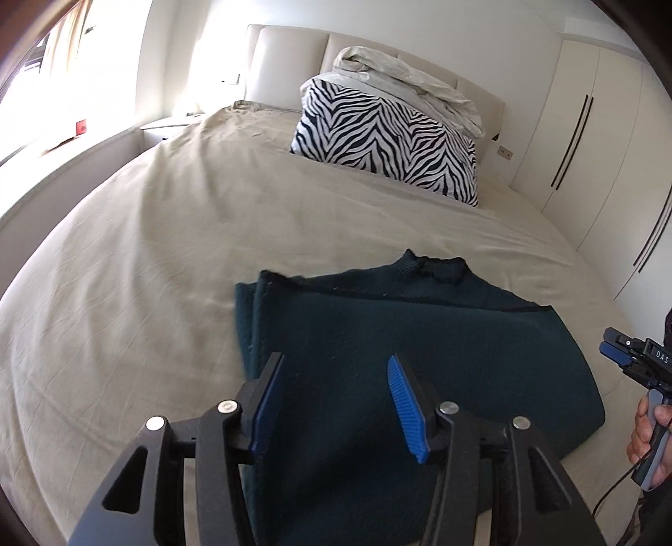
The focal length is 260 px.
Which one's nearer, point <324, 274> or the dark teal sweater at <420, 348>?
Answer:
the dark teal sweater at <420, 348>
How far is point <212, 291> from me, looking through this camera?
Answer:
about 22.7 cm
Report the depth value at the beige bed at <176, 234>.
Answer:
about 26.9 cm
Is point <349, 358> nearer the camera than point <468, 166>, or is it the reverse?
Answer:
point <349, 358>
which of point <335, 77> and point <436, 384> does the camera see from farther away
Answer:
point <335, 77>
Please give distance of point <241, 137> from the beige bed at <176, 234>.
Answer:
about 52.4 cm
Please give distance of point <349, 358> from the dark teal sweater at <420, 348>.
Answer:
about 6.9 cm
